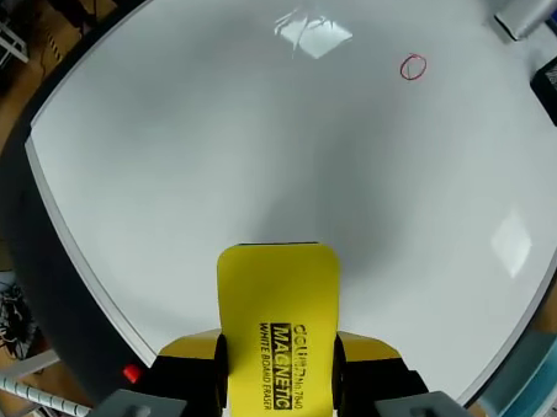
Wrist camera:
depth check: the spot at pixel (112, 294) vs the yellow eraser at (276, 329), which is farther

the spot at pixel (112, 294)

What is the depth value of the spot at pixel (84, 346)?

178 mm

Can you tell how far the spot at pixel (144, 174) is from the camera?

194 mm

